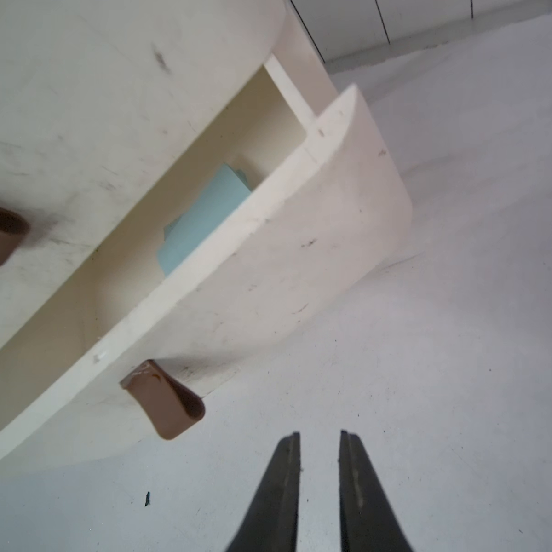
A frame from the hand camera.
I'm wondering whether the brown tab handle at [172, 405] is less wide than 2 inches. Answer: Yes.
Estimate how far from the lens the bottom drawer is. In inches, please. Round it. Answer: Roughly 5 inches.
